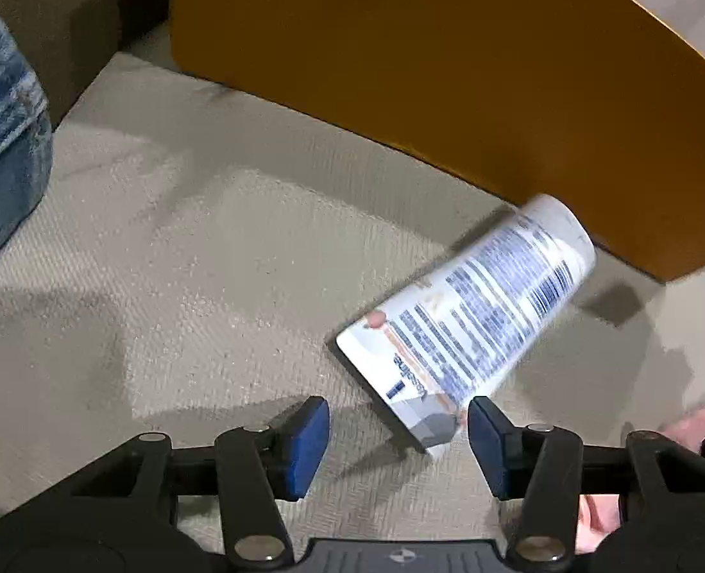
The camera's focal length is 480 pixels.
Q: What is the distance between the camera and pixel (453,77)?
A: roughly 16.5 cm
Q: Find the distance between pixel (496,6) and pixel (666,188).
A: roughly 11.2 cm
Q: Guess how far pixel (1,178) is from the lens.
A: roughly 11.9 cm
